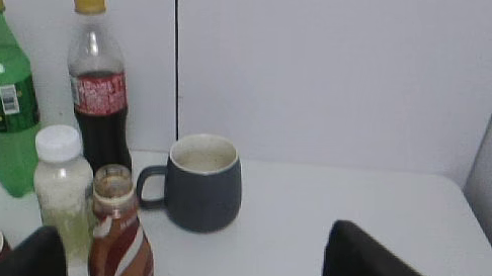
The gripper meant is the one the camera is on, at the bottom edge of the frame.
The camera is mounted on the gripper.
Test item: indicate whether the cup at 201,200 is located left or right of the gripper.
Compared with the jaws, the cup at 201,200 is off to the right.
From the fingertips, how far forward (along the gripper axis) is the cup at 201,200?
The forward offset of the cup at 201,200 from the gripper's fingertips along the approach axis is 36.0 centimetres.
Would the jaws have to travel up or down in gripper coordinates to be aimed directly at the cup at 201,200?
To aim directly at the cup at 201,200, the end effector must shift, in its own frame, down.
